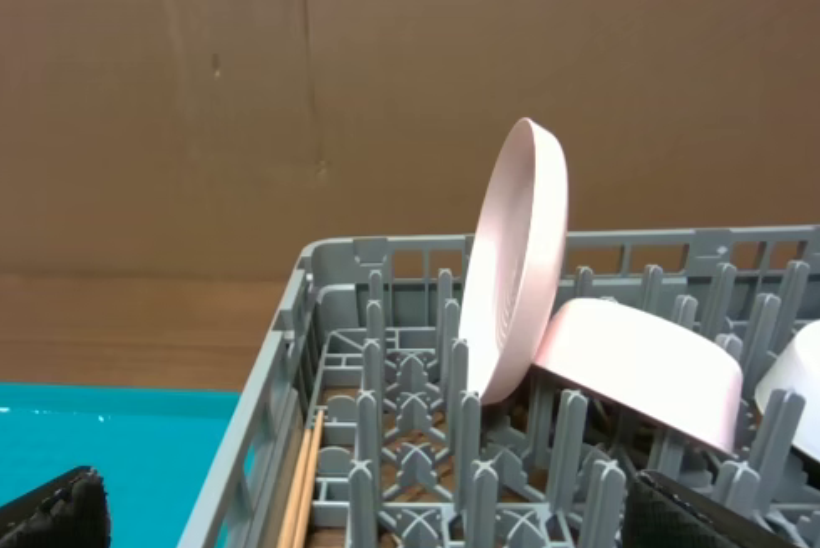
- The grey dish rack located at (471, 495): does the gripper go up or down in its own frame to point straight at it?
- For pointing at the grey dish rack located at (471, 495), the required vertical shift in the tool frame is down.
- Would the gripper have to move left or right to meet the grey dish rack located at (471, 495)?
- Looks like right.
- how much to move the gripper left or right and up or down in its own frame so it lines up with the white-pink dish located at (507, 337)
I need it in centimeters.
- The sideways and vertical offset from the gripper's axis to the white-pink dish located at (507, 337) is 7 centimeters to the right and 7 centimeters down.
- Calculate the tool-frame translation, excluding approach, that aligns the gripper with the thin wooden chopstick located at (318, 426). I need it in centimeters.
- Move the gripper 3 centimeters to the left and 16 centimeters down.
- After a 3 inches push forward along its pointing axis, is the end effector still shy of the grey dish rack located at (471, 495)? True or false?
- True
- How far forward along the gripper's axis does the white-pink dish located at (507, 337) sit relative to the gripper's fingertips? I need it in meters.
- Approximately 0.18 meters.
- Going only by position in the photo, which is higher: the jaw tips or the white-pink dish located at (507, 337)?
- In the photo, the white-pink dish located at (507, 337) appears higher than the jaw tips.
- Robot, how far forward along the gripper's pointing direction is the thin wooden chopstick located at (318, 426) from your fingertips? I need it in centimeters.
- Around 23 centimeters to go.
